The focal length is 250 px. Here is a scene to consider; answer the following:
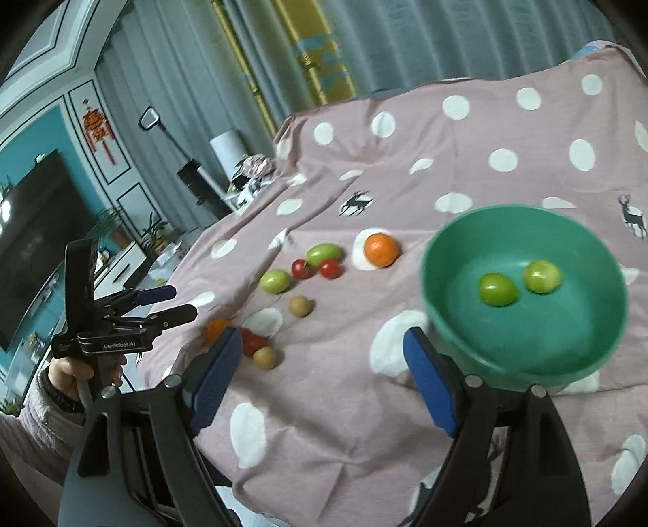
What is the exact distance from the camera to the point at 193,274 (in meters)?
0.522

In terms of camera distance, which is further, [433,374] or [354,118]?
[354,118]

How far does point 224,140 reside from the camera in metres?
1.140

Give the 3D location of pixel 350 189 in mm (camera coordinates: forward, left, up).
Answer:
(573, -58, 178)

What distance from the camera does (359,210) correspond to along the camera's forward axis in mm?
479

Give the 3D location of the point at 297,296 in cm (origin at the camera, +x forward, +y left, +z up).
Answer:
(32.3, 3.7, -4.2)

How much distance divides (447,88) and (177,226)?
2610mm

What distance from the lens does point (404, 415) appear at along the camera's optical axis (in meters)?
0.147

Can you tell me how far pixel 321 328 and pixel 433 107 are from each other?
578 millimetres

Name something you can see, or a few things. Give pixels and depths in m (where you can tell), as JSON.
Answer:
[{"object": "green bowl", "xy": [522, 296], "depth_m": 0.209}, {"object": "table", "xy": [486, 133], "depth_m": 0.424}, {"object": "TV", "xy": [31, 226]}]

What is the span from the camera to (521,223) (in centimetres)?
21.6

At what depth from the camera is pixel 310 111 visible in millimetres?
680

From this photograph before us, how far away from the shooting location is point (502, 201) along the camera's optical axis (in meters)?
0.338

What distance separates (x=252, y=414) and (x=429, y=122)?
2.186 ft

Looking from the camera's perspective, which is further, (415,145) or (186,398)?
(415,145)

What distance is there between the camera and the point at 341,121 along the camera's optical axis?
62.8 cm

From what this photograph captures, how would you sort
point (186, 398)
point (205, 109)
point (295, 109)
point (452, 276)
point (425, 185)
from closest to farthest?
1. point (186, 398)
2. point (452, 276)
3. point (425, 185)
4. point (295, 109)
5. point (205, 109)

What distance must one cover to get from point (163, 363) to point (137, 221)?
2.367 metres
